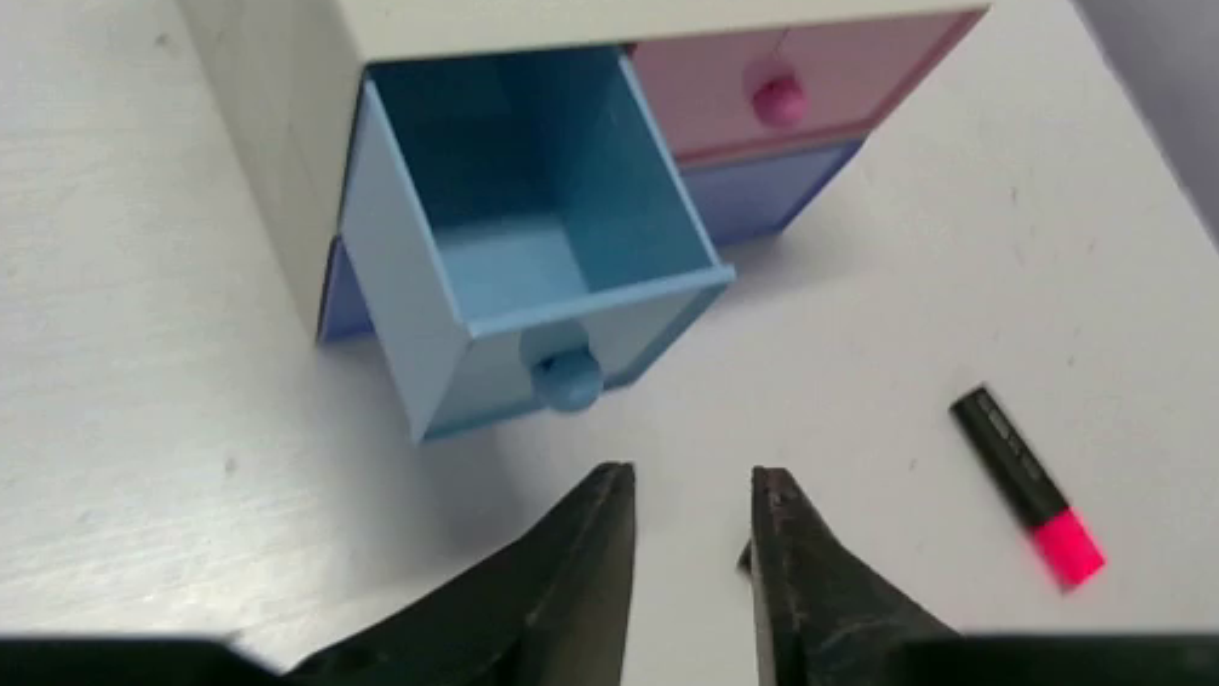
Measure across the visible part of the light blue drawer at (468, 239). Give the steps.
Real size ≈ 9.3 cm
Edges: (357, 282), (672, 162)
Apparent size = sqrt((672 - 357)^2 + (282 - 162)^2) = 337 px
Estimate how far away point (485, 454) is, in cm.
36.4
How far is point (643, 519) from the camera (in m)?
0.382
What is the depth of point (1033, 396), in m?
0.506
